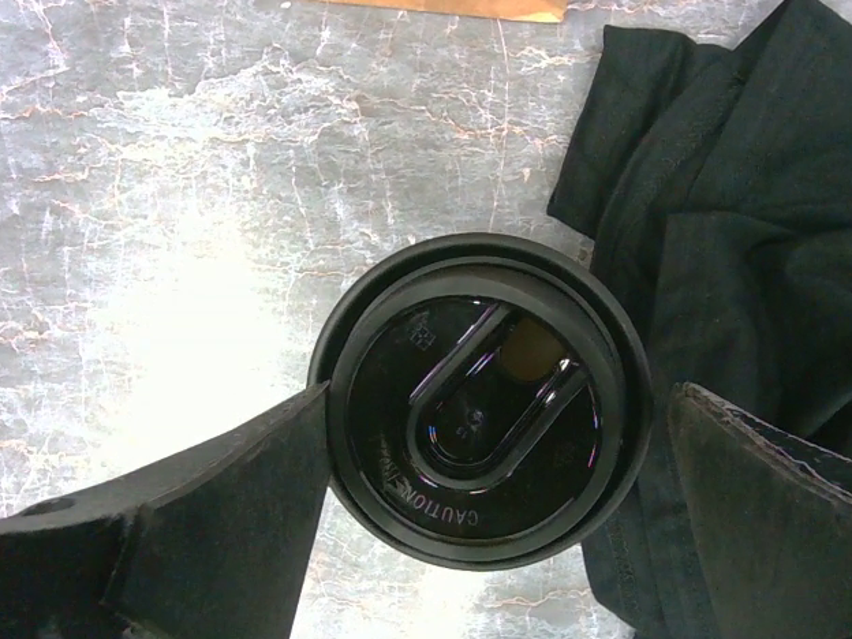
How long is a straight line from the fingertips to the black cloth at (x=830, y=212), in mm?
=> 164
